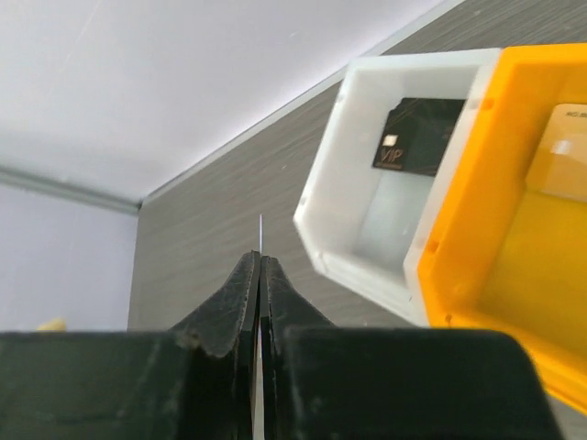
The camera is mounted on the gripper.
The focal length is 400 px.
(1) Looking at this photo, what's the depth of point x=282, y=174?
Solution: Roughly 48.4 centimetres.
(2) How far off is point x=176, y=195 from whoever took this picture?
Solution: Roughly 67.5 centimetres from the viewpoint.
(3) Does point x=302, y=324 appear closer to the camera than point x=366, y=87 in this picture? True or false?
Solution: True.
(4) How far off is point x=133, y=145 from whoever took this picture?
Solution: I'd estimate 61.6 centimetres.
